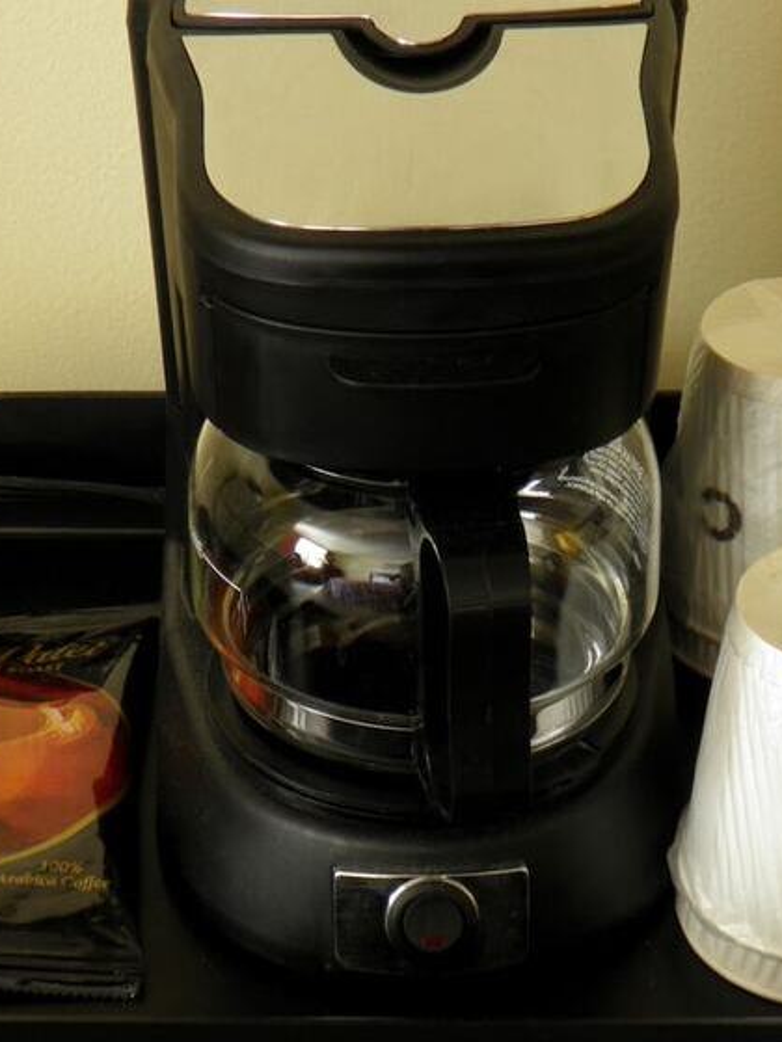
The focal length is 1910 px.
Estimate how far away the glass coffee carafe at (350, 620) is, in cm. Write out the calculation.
Endpoints: (190, 597), (658, 597)
Real size ≈ 17.6 cm
Apparent size = 658 - 190 = 468 px
Distance = focal length · real size / apparent size = 1910 · 17.6 / 468 = 71.8 cm
